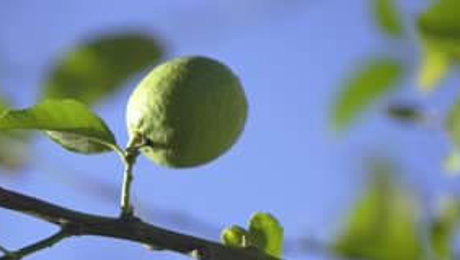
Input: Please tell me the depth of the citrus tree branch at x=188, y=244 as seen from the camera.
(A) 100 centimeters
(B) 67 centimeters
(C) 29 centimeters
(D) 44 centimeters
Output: B
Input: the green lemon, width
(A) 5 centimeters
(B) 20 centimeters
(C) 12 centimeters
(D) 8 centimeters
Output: A
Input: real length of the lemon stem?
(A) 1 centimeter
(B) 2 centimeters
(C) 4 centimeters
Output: C
